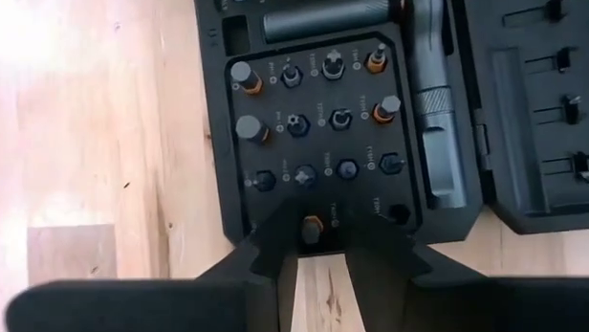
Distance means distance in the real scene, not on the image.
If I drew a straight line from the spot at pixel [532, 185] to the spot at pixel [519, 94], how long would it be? 3.2 centimeters
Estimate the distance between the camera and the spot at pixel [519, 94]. 10.8 centimeters
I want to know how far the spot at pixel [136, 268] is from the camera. 13.3 centimeters
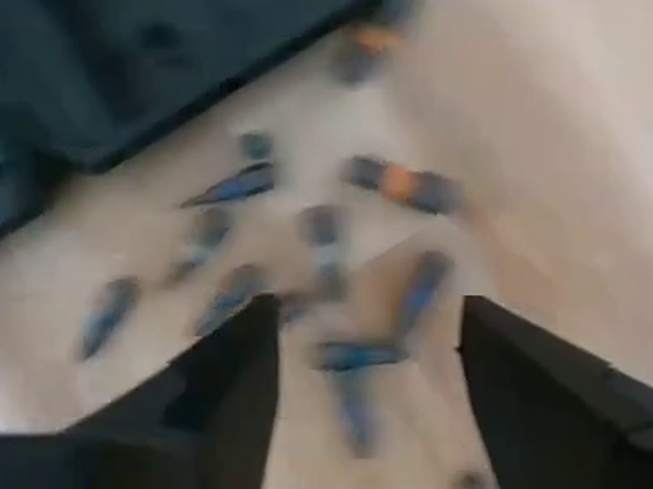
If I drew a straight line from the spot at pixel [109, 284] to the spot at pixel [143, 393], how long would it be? 7.7 centimeters
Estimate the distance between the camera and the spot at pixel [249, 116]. 12.9 centimeters
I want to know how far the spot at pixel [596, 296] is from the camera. 12.6 centimeters
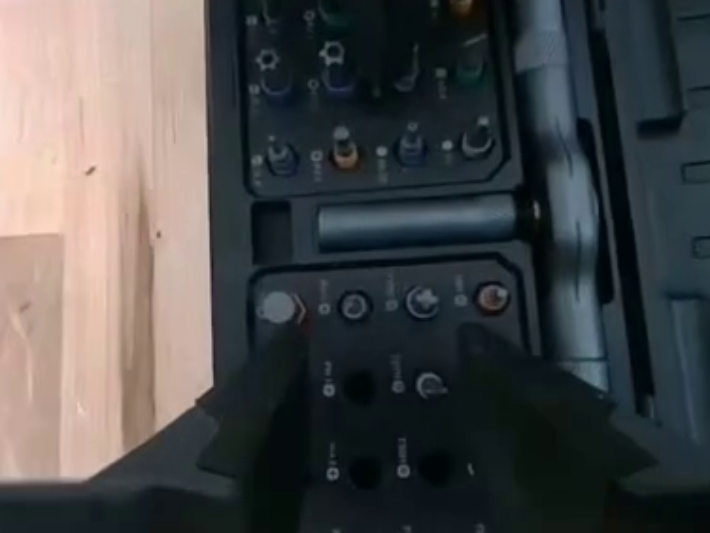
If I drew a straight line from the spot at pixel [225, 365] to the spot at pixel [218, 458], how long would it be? 8.4 centimeters
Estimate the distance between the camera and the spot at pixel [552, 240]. 13.5 centimeters
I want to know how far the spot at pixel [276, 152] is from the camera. 14.6 centimeters
